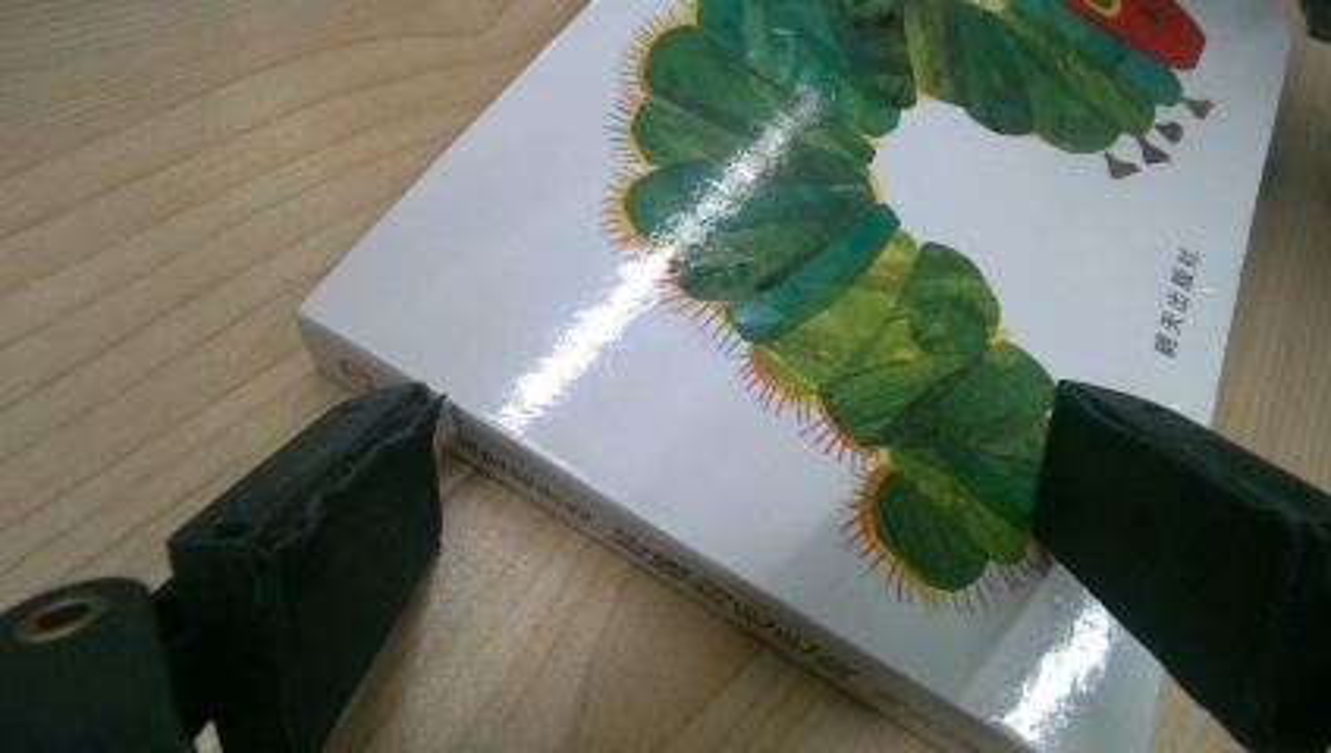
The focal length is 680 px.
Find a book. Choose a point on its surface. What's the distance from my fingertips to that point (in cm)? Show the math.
Where the fingertips would meet: pixel (729, 415), depth: about 11.2 cm
Book: pixel (745, 274), depth: about 10.1 cm
Forward = object depth - fingertip depth = 10.1 - 11.2 = -1.1 cm
Right of the fingertips: about 0.1 cm
Down from the fingertips: about -2.2 cm
Straight-line distance = sqrt(forward^2 + right^2 + down^2) = sqrt((-1.1)^2 + 0.1^2 + (-2.2)^2) = 2.5 cm
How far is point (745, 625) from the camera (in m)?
0.101
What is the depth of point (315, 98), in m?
0.136
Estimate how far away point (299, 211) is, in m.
0.121
